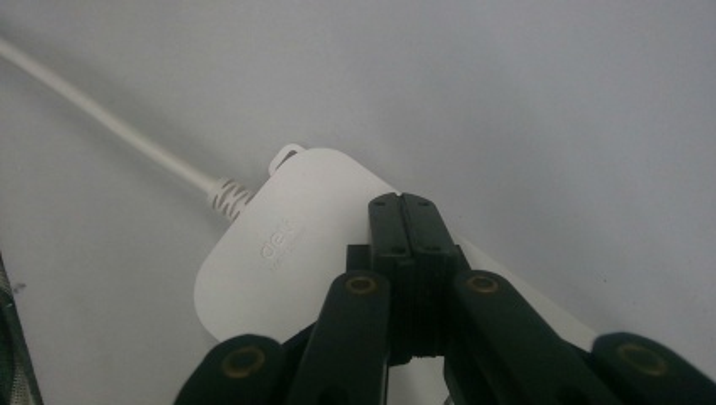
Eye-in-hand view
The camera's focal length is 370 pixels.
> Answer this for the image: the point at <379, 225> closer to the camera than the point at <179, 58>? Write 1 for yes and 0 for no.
1
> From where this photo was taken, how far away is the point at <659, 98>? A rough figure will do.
roughly 15 centimeters
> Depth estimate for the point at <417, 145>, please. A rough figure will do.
roughly 15 centimeters
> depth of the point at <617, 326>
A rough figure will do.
roughly 14 centimeters
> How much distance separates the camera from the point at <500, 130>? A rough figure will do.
roughly 15 centimeters
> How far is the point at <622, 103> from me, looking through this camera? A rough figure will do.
roughly 15 centimeters
